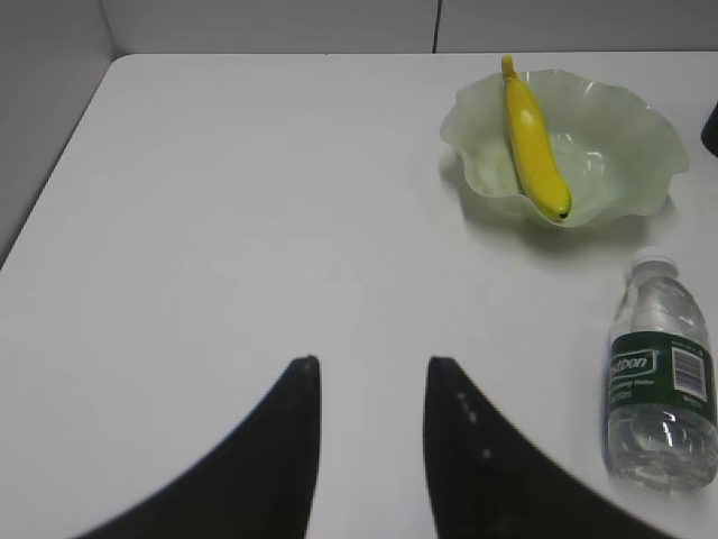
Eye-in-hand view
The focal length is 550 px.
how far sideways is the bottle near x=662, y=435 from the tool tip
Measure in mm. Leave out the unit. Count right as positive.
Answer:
166
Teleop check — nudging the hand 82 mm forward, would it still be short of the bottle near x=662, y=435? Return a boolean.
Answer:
true
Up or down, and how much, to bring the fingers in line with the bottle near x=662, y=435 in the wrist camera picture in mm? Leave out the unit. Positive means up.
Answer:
-133
